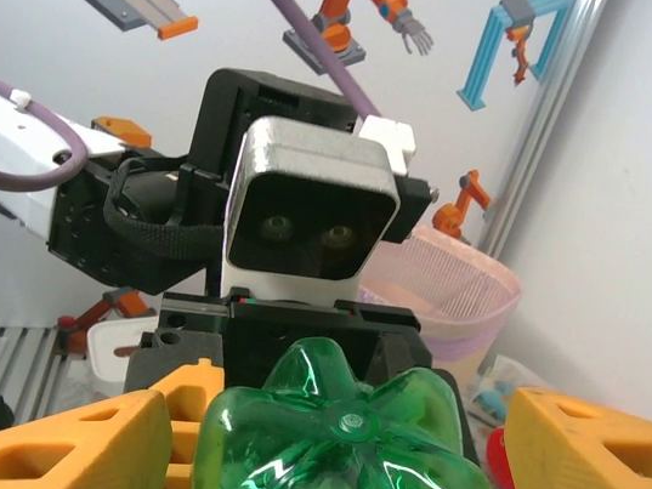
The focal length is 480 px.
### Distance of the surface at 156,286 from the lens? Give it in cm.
23.8 cm

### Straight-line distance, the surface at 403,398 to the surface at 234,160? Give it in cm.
15.0 cm

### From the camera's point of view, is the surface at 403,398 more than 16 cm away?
nope

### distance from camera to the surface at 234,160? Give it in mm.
223 mm

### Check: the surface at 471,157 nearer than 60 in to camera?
yep

